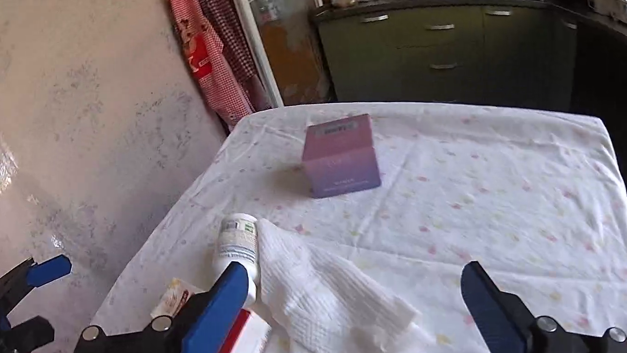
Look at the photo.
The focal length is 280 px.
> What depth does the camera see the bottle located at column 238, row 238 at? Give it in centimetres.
24.1
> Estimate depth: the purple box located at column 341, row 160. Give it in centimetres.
29.1
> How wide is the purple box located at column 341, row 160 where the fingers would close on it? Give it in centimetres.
7.6
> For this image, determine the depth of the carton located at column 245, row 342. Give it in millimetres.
180
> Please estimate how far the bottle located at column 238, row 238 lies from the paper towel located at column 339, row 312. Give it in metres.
0.113
